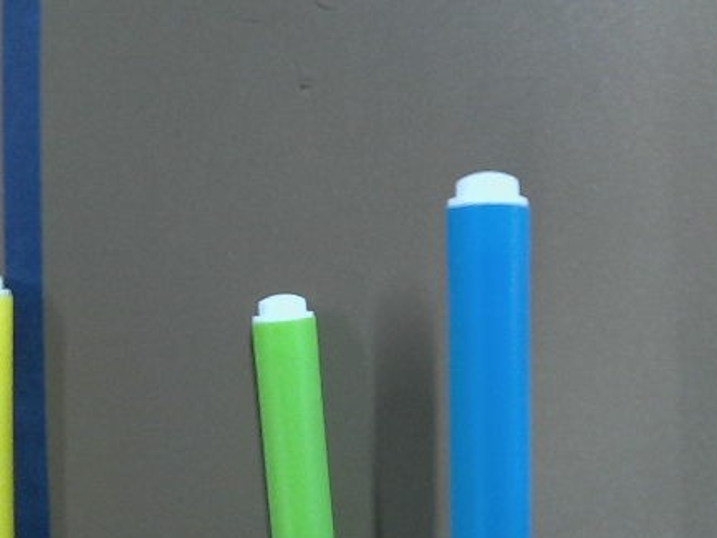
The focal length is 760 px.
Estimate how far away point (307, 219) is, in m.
0.206
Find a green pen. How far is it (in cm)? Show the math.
Position in the image: (282, 328)
Edge pixels: (268, 495), (327, 490)
Apparent span = √((327 − 268)² + (495 − 490)²) = 59 px
Physical span ≈ 1.5 cm
Depth = focal length × physical span / apparent span = 760 × 1.5 / 59 = 19.3 cm
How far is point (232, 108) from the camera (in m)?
0.205
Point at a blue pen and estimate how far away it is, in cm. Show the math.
Position in the image: (487, 216)
Edge pixels: (451, 430), (529, 430)
Apparent span = 529 − 451 = 78 px
Physical span ≈ 1.5 cm
Depth = focal length × physical span / apparent span = 760 × 1.5 / 78 = 14.6 cm
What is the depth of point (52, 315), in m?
0.205
